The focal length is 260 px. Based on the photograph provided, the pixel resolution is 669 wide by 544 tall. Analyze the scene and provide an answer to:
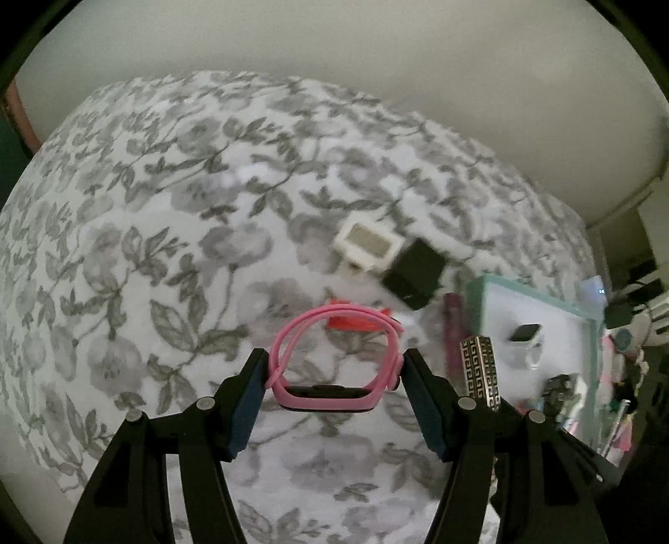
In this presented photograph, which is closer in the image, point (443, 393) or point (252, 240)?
point (443, 393)

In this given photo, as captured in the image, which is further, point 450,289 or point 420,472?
point 450,289

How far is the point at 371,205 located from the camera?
0.831 feet

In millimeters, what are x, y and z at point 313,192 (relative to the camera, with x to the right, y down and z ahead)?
(-20, -96, 247)

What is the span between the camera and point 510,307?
24.6cm

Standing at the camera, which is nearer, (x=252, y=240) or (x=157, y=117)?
(x=252, y=240)

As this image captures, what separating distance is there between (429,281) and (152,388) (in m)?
0.252

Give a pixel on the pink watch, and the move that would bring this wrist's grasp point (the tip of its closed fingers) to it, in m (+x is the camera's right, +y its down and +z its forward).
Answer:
(326, 399), offset (-0.003, 0.013, -0.026)

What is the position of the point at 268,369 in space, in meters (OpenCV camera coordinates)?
(-0.030, 0.037, 0.112)

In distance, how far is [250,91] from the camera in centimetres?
29.5

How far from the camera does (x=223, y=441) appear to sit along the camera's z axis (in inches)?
2.52

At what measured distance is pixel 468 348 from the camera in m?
0.148

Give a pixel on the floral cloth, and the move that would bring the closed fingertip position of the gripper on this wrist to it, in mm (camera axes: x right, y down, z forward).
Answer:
[167,251], offset (-153, -68, 70)

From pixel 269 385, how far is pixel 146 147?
13.53 inches

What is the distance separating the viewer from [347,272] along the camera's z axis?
226 mm

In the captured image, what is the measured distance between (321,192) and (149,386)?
0.801 ft

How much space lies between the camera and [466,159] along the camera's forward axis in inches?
12.61

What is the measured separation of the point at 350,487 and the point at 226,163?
13.38 inches

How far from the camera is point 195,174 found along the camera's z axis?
23.3cm
